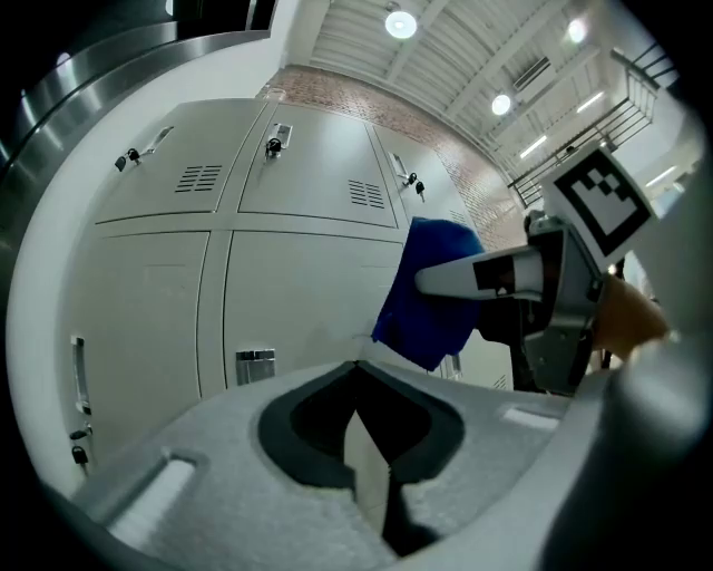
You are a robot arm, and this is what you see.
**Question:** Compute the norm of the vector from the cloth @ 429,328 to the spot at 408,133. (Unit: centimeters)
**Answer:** about 234.5 centimeters

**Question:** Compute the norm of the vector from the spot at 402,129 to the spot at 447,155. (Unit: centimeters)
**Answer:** about 71.9 centimeters

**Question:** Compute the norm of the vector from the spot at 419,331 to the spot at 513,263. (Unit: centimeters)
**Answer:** about 9.6 centimeters

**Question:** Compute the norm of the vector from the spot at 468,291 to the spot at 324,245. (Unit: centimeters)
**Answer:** about 18.2 centimeters

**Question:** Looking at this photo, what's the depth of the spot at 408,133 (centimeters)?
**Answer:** about 153.9 centimeters

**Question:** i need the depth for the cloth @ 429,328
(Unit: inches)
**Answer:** about 5.8 inches

